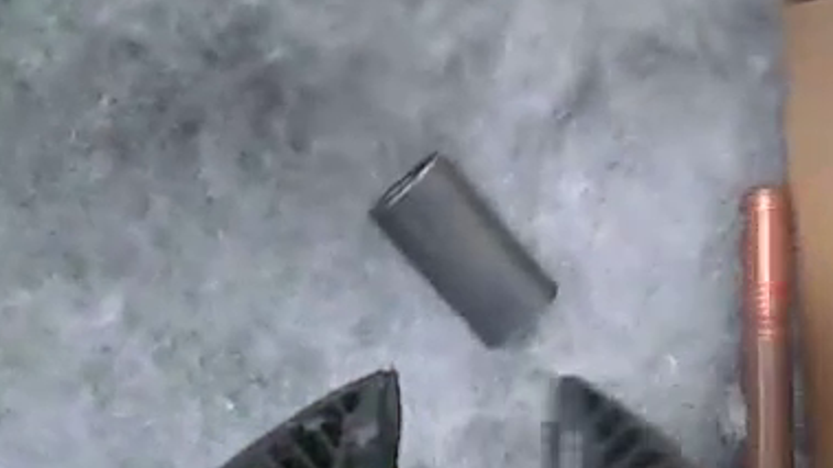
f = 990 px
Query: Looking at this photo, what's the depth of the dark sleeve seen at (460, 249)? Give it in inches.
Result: approximately 7.1 inches
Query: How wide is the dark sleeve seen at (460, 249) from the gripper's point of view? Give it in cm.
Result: approximately 1.8 centimetres
